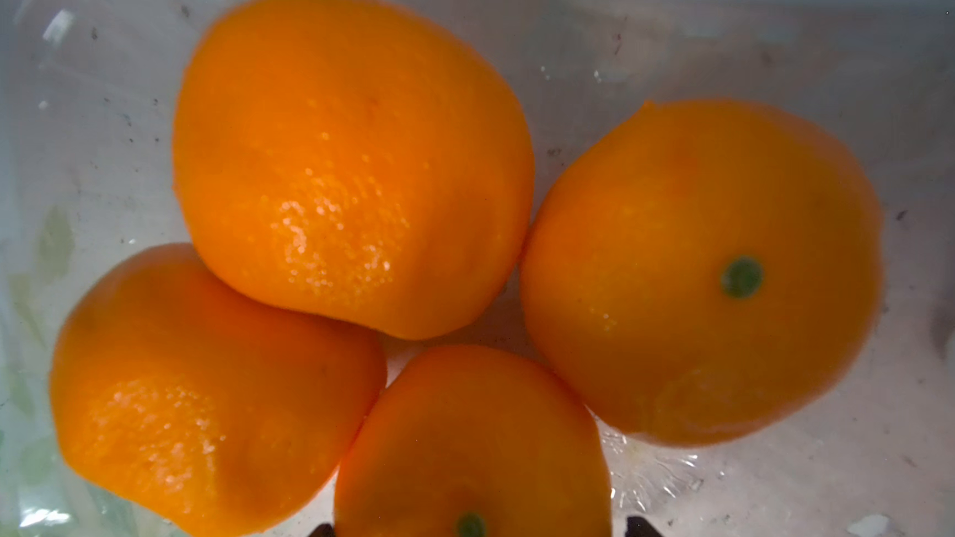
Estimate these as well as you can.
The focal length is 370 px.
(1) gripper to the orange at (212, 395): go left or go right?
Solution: Left
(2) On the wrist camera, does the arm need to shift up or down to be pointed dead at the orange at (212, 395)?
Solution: Up
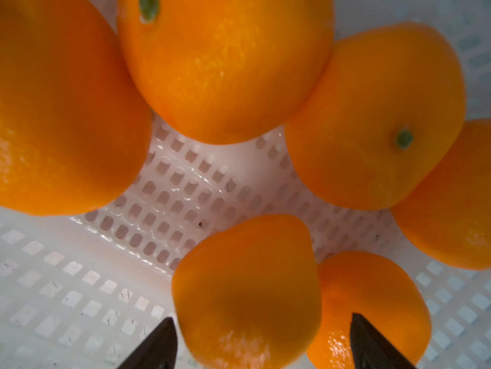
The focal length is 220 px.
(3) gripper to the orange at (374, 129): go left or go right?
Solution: Right
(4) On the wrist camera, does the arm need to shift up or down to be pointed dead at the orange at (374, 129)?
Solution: Up
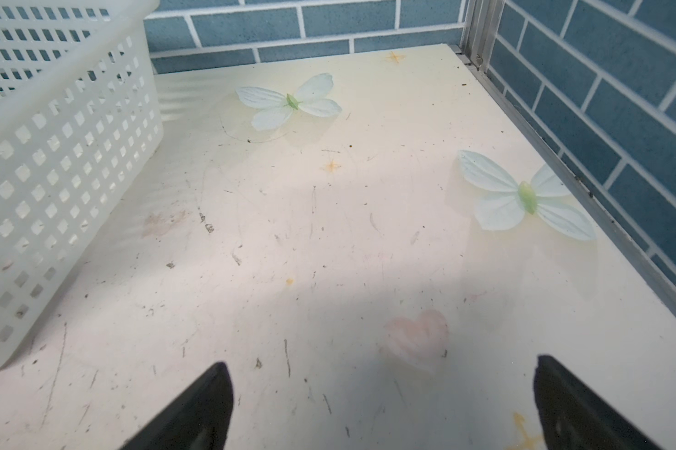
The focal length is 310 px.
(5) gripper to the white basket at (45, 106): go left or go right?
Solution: Left
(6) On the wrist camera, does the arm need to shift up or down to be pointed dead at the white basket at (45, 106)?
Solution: Up
